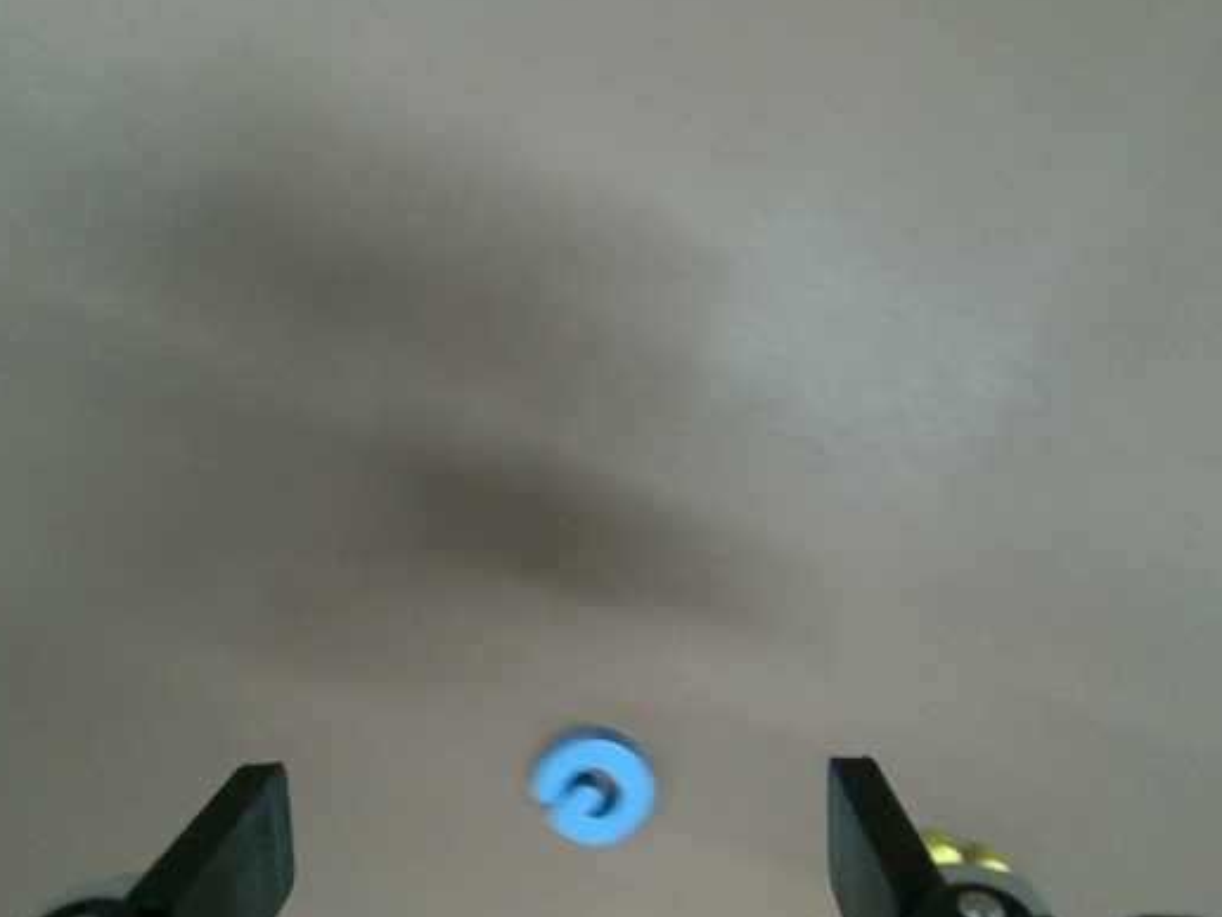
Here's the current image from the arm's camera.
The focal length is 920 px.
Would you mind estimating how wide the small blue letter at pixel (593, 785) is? 3 cm
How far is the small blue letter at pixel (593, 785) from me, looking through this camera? 26 cm
